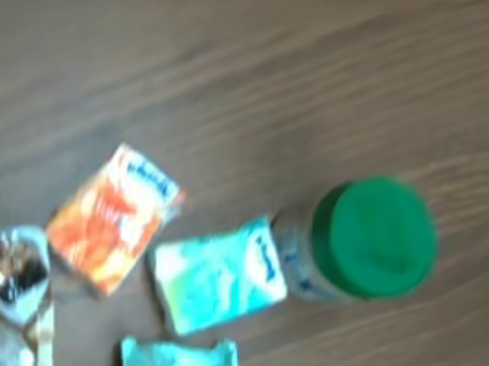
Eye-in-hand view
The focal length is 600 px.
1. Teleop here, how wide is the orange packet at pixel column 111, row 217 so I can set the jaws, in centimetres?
~4.9cm
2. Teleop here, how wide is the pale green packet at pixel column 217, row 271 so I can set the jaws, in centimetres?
~5.0cm
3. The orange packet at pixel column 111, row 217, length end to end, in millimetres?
~74mm
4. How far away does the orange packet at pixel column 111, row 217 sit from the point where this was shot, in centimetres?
~33.4cm
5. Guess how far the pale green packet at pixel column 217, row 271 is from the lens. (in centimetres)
~34.6cm
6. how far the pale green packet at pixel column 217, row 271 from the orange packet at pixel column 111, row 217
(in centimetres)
~6.8cm
